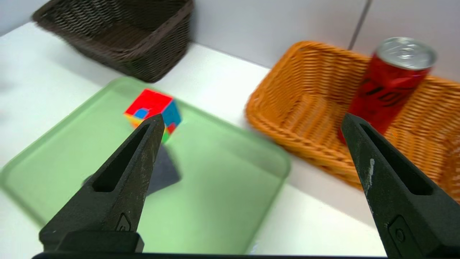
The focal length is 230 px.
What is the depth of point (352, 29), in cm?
33.6
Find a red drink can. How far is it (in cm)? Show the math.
Position in the image: (390, 85)
Endpoints: (367, 65), (411, 94)
Size in pixels = √((411 - 367)² + (94 - 65)²) = 53 px
Physical size ≈ 5.4 cm
Distance from the camera = focal length × physical size / size in pixels = 230 × 5.4 / 53 = 23.4 cm
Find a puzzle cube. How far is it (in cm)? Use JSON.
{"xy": [152, 108], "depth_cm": 34.8}
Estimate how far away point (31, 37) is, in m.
0.601
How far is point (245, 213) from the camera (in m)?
0.305
